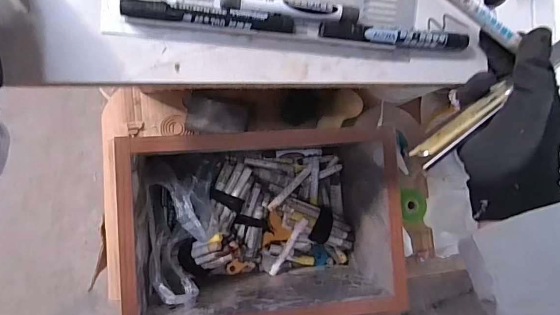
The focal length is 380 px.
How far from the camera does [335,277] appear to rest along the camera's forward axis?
0.578 m

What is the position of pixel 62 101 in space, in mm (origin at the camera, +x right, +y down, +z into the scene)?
(-666, -170, 1114)

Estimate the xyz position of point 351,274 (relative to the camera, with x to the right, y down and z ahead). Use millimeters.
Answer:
(108, 179, 590)

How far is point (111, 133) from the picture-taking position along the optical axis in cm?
60.6

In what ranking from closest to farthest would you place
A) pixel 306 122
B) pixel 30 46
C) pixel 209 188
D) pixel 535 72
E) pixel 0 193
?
pixel 30 46 → pixel 535 72 → pixel 209 188 → pixel 306 122 → pixel 0 193

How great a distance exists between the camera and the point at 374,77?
1.052ft

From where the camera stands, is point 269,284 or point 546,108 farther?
point 269,284

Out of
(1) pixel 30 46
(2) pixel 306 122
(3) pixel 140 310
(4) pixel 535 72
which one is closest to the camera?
(1) pixel 30 46

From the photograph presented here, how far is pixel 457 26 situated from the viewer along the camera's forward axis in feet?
1.102

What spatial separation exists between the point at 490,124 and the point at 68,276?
4.053ft

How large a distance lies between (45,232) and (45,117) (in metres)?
0.354

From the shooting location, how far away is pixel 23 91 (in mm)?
1058

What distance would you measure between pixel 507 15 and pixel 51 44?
840 millimetres

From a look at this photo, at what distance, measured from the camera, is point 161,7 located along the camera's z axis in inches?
10.51

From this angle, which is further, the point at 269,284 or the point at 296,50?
the point at 269,284

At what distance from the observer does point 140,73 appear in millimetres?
278

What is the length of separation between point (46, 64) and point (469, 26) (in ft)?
1.130

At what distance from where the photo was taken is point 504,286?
0.936 feet

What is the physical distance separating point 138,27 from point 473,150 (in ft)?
0.923

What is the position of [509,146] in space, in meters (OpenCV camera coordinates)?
(0.169, -0.009, 0.290)

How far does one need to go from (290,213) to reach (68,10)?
424 mm

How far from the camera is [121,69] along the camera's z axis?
10.82 inches
